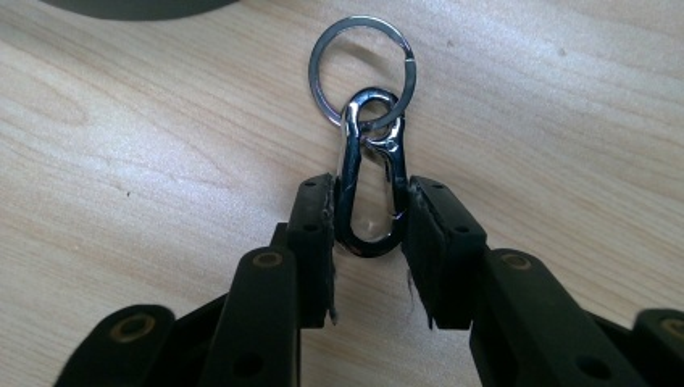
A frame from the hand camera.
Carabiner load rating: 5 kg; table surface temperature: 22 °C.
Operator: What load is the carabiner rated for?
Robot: 5 kg
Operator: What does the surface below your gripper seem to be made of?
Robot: It seems to be made of light wood or a wood-look laminate.
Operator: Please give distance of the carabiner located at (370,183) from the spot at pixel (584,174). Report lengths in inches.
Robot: Roughly 3 inches.
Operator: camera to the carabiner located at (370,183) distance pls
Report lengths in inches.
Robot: Roughly 4 inches.
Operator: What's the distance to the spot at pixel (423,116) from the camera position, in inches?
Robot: Roughly 4 inches.
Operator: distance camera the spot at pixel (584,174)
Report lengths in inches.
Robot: Roughly 4 inches.
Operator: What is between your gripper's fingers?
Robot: A carabiner with a key ring
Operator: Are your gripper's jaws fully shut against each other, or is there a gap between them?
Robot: There is a gap between them, so they are not fully shut.
